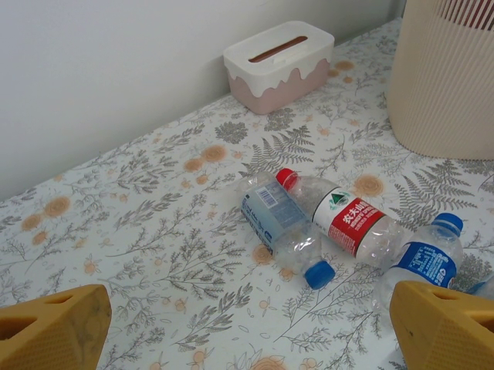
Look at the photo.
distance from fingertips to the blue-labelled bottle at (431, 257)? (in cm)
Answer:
29.5
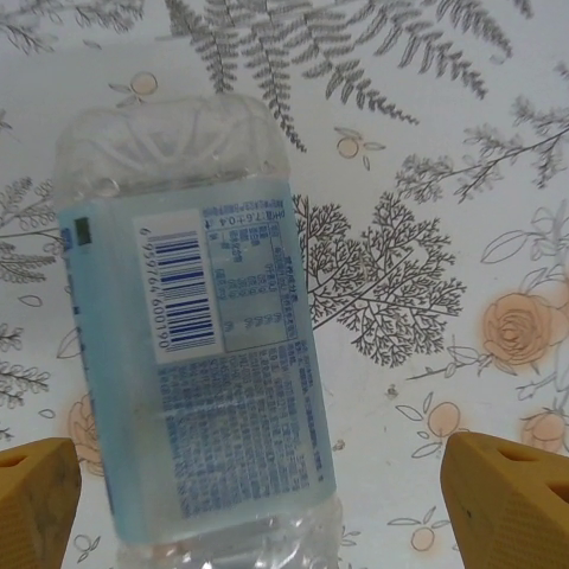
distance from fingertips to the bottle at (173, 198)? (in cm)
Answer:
5.8
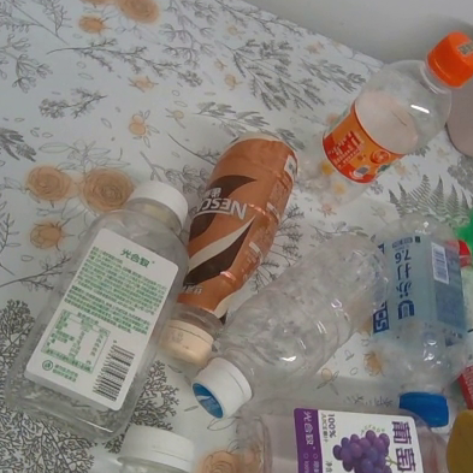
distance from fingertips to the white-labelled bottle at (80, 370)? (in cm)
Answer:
16.4
